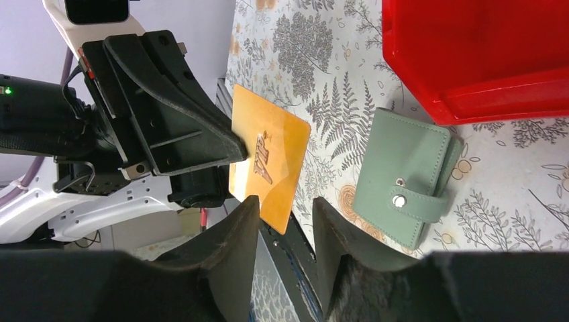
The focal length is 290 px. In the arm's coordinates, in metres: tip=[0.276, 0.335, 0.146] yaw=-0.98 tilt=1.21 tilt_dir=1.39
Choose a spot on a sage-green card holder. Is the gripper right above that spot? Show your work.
Sage-green card holder: at (413, 149)
Spot straight below the gripper: (446, 175)
Error right in the image ≈ -0.024 m
Error up in the image ≈ 0.017 m
Image right, in the arm's axes = (cos(yaw), sin(yaw)) = (cos(-0.98), sin(-0.98)) = (0.557, -0.830)
Image up, in the arm's axes = (-sin(yaw), cos(yaw)) = (0.830, 0.557)
Move = error right × image right + error up × image up = -0.024 × (0.557, -0.830) + 0.017 × (0.830, 0.557) = (0.001, 0.029) m
Target = tip + move = (0.276, 0.335) + (0.001, 0.029) = (0.277, 0.364) m
Distance to move = √(0.001² + 0.029²) = 0.029 m
Lined up (within 0.02 m)? 0.029 ≥ 0.02, so no
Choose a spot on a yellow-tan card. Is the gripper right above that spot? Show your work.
Yellow-tan card: at (273, 132)
Spot straight below the gripper: (446, 175)
Error right in the image ≈ -0.012 m
Error up in the image ≈ 0.034 m
Image right, in the arm's axes = (cos(yaw), sin(yaw)) = (cos(-0.98), sin(-0.98)) = (0.557, -0.830)
Image up, in the arm's axes = (-sin(yaw), cos(yaw)) = (0.830, 0.557)
Move = error right × image right + error up × image up = -0.012 × (0.557, -0.830) + 0.034 × (0.830, 0.557) = (0.022, 0.029) m
Target = tip + move = (0.276, 0.335) + (0.022, 0.029) = (0.298, 0.364) m
Distance to move = √(0.022² + 0.029²) = 0.036 m
Lined up (within 0.02 m)? 0.036 ≥ 0.02, so no
